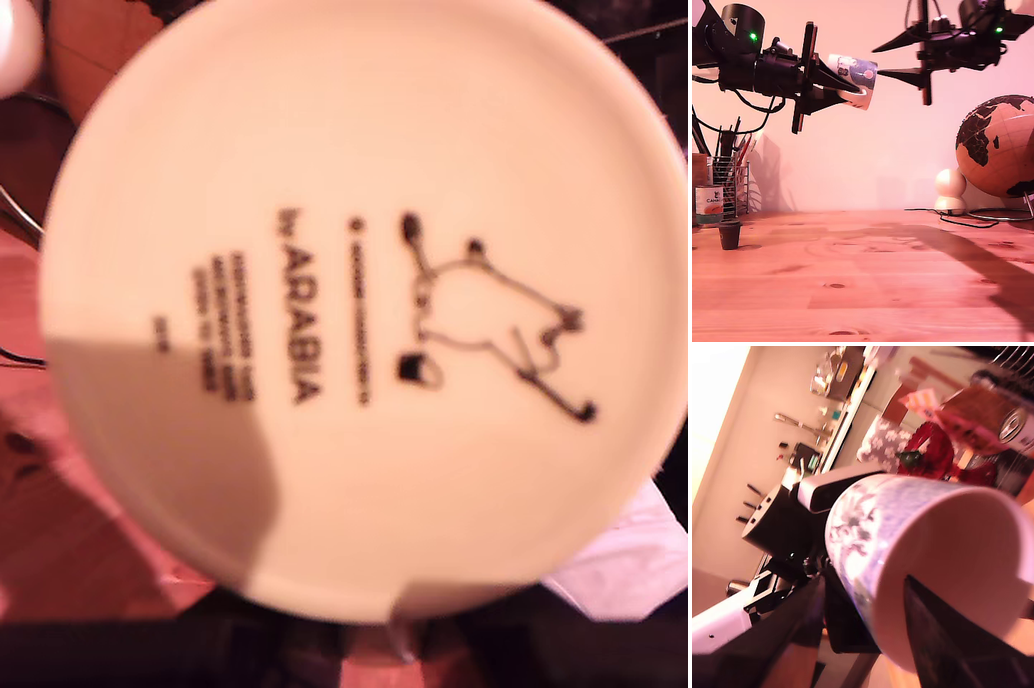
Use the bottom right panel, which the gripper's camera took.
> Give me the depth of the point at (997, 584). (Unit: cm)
16.8cm
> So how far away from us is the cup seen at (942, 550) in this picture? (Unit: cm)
19.3cm
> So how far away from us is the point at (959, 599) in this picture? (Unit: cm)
18.0cm
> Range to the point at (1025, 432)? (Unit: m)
0.468m
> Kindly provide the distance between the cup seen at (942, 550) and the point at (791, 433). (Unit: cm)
220.3cm
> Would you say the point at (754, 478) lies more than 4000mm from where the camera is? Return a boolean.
False
